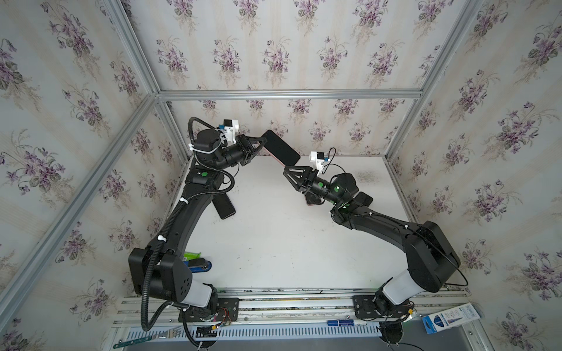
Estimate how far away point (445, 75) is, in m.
0.890
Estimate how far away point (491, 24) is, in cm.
70.2
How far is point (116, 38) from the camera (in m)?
0.754
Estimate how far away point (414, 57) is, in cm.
89.2
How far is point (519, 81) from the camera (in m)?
0.624
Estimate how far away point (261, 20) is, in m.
0.821
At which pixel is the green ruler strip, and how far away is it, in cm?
(142, 339), 68.3 cm
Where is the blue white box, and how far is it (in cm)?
(436, 321), 71.3 cm
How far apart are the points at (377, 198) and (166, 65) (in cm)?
115.1
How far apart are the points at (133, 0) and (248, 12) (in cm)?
40.9
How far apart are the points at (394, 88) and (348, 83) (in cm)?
22.2
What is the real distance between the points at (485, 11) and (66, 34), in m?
1.289
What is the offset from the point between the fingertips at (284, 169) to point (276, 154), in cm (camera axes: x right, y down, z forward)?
-2.7, -5.0, -0.9
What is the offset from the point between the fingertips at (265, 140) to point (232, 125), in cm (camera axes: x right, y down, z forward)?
-10.0, -4.0, -3.3
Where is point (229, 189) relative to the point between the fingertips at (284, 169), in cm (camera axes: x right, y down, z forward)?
-14.5, 5.5, -15.6
